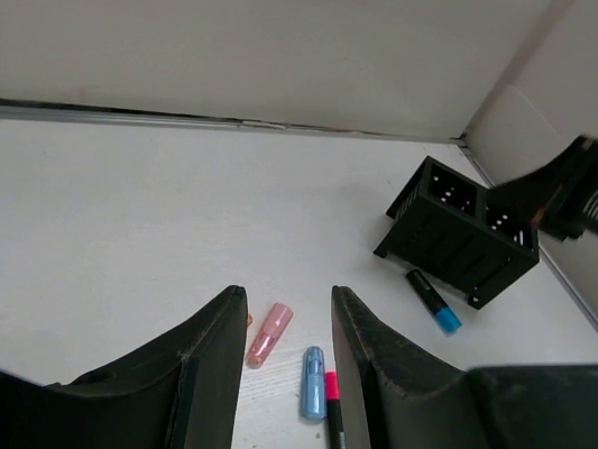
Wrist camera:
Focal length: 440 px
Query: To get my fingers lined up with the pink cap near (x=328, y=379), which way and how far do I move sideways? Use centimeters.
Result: Close to 3.3cm right.
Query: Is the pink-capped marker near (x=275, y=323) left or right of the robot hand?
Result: I'm going with left.
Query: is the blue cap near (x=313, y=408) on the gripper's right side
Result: Yes.
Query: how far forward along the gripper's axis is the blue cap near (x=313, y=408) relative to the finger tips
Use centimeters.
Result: The blue cap near (x=313, y=408) is 7.9cm ahead.
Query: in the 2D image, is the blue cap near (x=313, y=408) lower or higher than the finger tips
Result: In the 2D image, the blue cap near (x=313, y=408) appears lower than the finger tips.
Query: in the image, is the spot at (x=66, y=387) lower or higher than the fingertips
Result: The spot at (x=66, y=387) is lower in the image.
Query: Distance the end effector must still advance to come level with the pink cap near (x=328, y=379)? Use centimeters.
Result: Roughly 11.6cm ahead of the tips.
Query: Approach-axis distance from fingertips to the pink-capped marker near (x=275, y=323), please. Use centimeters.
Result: The pink-capped marker near (x=275, y=323) is 17.3cm ahead.
